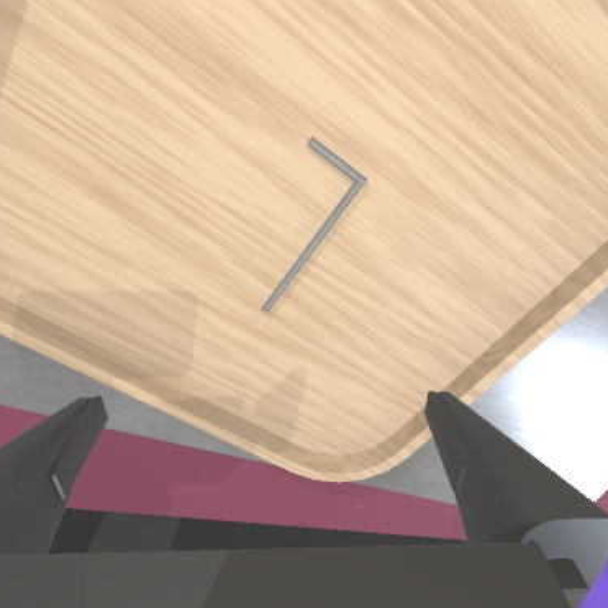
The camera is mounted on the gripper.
**Question:** Quick one: fingertip distance to the hex key near (328, 222)? Use m. Answer in JSON.
**Answer:** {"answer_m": 0.094}

**Question:** Is the spot at pixel (131, 184) within 0.05 metres of the gripper's line of approach? Answer in JSON.
**Answer:** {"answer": false}

**Question:** Camera distance of the tray near (197, 92)? Use m. Answer in JSON.
**Answer:** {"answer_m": 0.163}

**Question:** Would the hand remain short of the spot at pixel (184, 477) following a 0.045 metres forward move along its axis? Answer in JSON.
**Answer:** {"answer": true}

**Question:** How far should the end effector advance along its axis to be level with the spot at pixel (131, 184)? Use m. Answer in JSON.
**Answer:** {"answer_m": 0.092}

